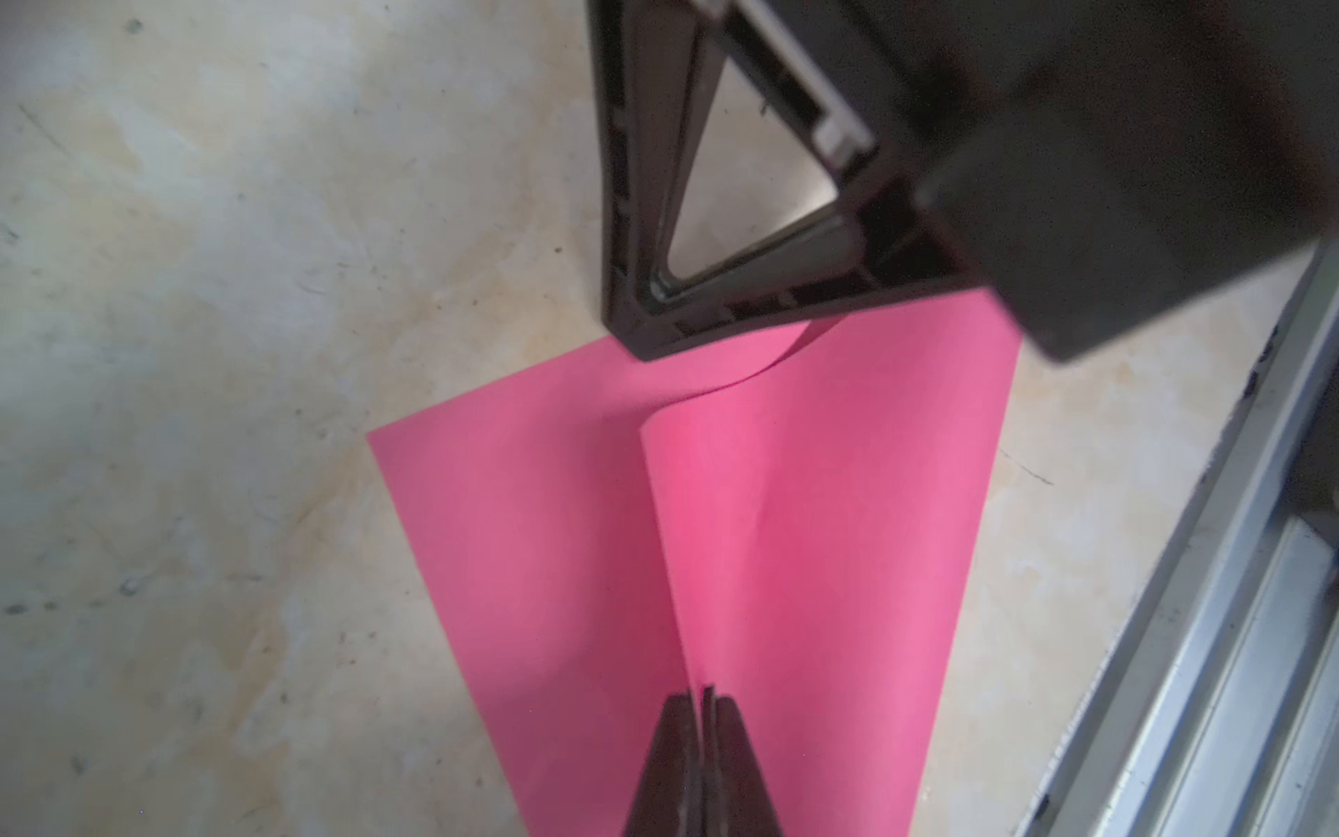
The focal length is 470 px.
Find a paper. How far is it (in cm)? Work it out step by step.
Pixel: (736, 538)
Opposite edges: (443, 626), (969, 558)
Apparent span = √((969 - 443)² + (626 - 558)²) = 530 px
True span ≈ 13.2 cm
Depth = focal length × true span / apparent span = 470 × 13.2 / 530 = 11.7 cm
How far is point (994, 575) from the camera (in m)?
0.129
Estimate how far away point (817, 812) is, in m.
0.113
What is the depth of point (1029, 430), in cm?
13.6
